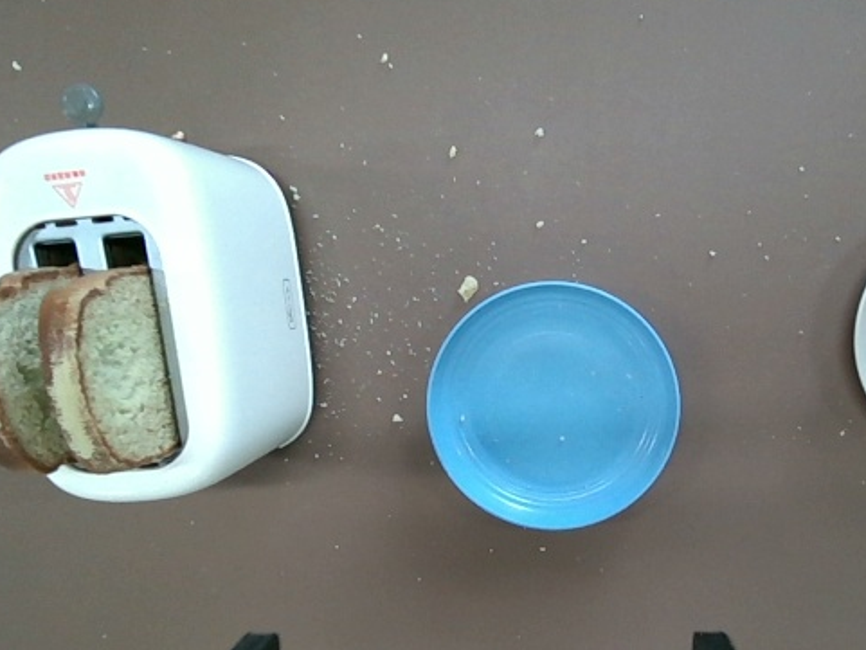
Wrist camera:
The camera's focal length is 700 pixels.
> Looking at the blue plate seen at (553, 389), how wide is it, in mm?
198 millimetres.
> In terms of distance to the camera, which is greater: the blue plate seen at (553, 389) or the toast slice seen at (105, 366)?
The blue plate.
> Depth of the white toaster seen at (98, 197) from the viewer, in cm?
39.4 centimetres.
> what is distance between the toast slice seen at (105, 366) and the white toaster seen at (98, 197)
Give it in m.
0.106 metres.
